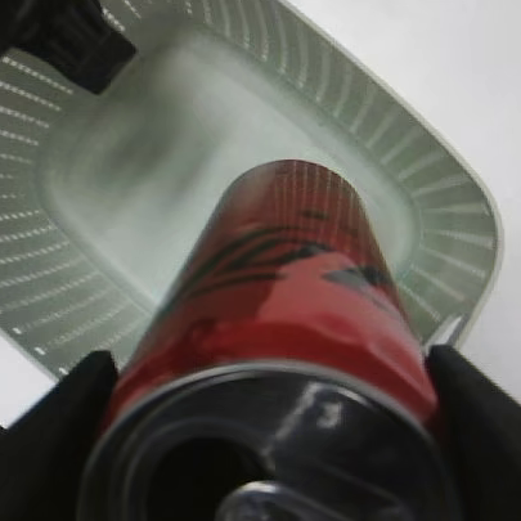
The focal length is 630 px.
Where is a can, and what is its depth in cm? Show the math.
Location: (265, 465)
Edge pixels: (120, 380), (427, 380)
Span in the image = 427 - 120 = 307 px
True span ~ 4.7 cm
Distance from the camera = focal length * true span / span in the image = 630 * 4.7 / 307 = 9.6 cm
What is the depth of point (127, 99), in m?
0.34
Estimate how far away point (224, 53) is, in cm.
33.3
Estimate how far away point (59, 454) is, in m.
0.09
